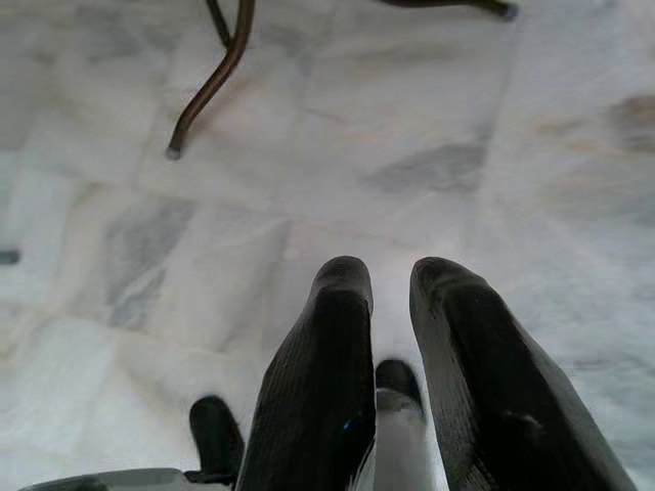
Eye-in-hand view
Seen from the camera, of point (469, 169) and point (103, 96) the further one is point (103, 96).
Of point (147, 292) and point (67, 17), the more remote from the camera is point (67, 17).
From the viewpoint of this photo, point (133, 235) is 30.4 inches away.
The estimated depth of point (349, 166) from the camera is 27.8 inches.
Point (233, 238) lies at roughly 28.2 inches from the camera.
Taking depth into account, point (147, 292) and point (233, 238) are 7.2 inches apart.
